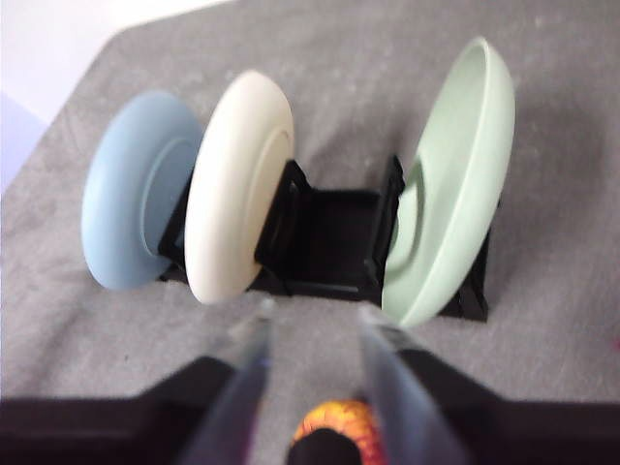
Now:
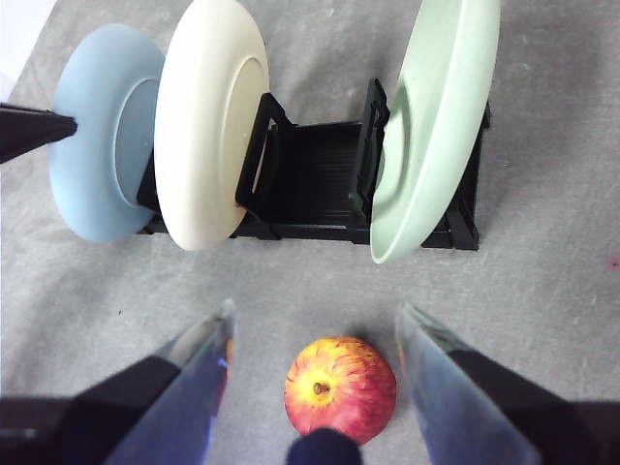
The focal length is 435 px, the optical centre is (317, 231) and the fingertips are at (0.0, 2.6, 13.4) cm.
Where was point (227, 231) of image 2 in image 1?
[242, 285]
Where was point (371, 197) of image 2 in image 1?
[384, 263]
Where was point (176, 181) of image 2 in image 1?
[203, 237]
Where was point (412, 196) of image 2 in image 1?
[430, 269]
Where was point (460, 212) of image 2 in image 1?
[471, 284]
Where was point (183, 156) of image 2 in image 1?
[212, 217]
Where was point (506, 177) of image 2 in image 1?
[515, 254]
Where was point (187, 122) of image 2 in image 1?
[220, 187]
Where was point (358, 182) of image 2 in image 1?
[374, 249]
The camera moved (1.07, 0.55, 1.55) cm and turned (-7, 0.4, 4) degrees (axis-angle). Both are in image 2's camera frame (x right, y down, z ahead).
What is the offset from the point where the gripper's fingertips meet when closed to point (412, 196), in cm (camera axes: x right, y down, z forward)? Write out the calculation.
Same point in image 1: (430, 269)
Lens distortion: small
With the camera's turn undone = (430, 269) rotated by (7, -0.4, -4) degrees = (427, 208)
Disparity in x = 427 − 412 = 15 px
Pixels from centre = 427 − 317 = 110 px
Depth = (focal length × move right − pixels from centre × move ahead) / disparity = (435 × 1.07 − 110 × 1.55) / 15 = (465.45 − 170.5) / 15 = 294.95 / 15 = 19.7 cm
Right of the camera = (x − centre x) × depth / focal length = (412 − 317) × 19.7 / 435 = 4.3 cm
Down from the camera = (y − centre y) × depth / focal length = (196 − 231) × 19.7 / 435 = -1.6 cm
From the fingertips = (right, down, depth) − fingertips = (4.3, -1.6, 19.7) − (0.0, 2.6, 13.4) = (4.3, -4.2, 6.3) cm
If I closed now, would that point be between the fingertips? no
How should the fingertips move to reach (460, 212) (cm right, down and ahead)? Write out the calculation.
Same point in image 1: (471, 284)
Lens distortion: small
With the camera's turn undone = (471, 284) rotated by (7, -0.4, -4) degrees = (468, 220)
Disparity in x = 468 − 460 = 8 px, too small to triangulate
Estimated depth ≈ 27.3 cm
Right of the camera = (x − centre x) × depth / focal length = (460 − 317) × 27.3 / 435 = 9.0 cm
Down from the camera = (y − centre y) × depth / focal length = (212 − 231) × 27.3 / 435 = -1.2 cm
From the fingertips = (right, down, depth) − fingertips = (9.0, -1.2, 27.3) − (0.0, 2.6, 13.4) = (9.0, -3.8, 13.9) cm
If I closed now, would that point be between the fingertips? no
